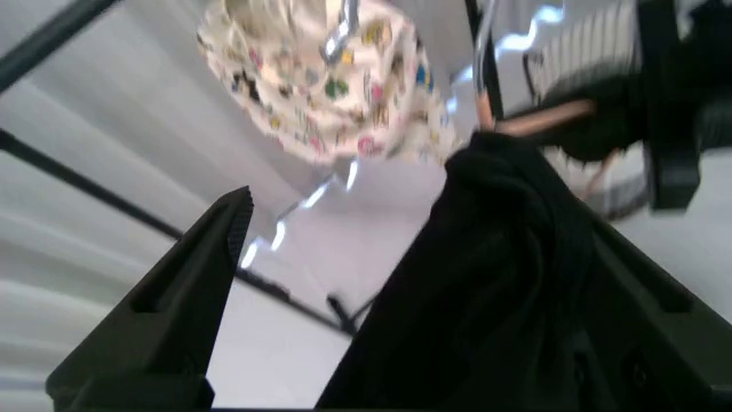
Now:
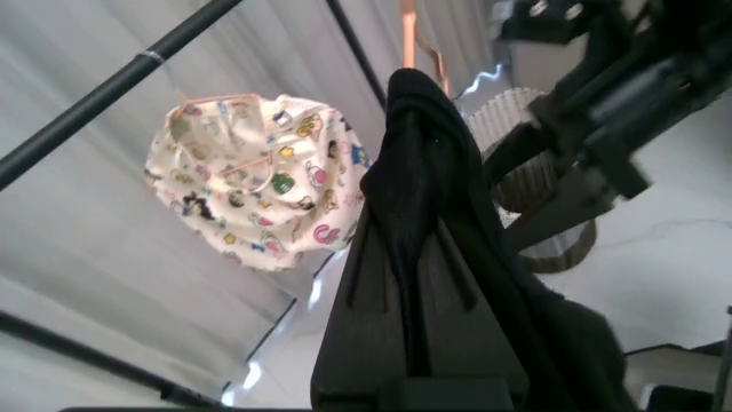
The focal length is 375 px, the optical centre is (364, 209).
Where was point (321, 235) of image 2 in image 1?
[365, 147]
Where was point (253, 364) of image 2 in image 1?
[280, 225]
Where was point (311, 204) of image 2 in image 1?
[362, 116]
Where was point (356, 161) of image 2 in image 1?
[418, 85]
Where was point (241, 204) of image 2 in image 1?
[290, 98]
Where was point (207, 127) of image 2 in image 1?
[265, 6]
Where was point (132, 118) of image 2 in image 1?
out of view
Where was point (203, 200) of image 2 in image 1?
[252, 83]
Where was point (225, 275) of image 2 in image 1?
[268, 142]
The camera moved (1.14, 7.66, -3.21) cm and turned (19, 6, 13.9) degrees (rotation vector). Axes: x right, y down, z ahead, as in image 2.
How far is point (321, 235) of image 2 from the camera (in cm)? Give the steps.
In image 1: (365, 147)
Lens distortion: small
Corrected for the turn = (365, 147) rotated by (-19, -6, -13.9) degrees = (326, 278)
Disparity in y = 278 - 235 = 43 px
Pixels from centre = 278 - 209 = 69 px
Depth = (focal length × move down - pixels from centre × move ahead) / disparity = (375 × 7.66 - 69 × (-3.21)) / 43 = (2872.5 - (-221.49)) / 43 = 3093.99 / 43 = 72.0 cm
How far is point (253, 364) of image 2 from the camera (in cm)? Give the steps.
In image 1: (280, 225)
Lens distortion: small
Corrected for the turn = (280, 225) rotated by (-19, -6, -13.9) degrees = (252, 386)
Disparity in y = 386 - 364 = 22 px
Pixels from centre = 386 - 209 = 177 px
Depth = (focal length × move down - pixels from centre × move ahead) / disparity = (375 × 7.66 - 177 × (-3.21)) / 22 = (2872.5 - (-568.17)) / 22 = 3440.67 / 22 = 156.4 cm
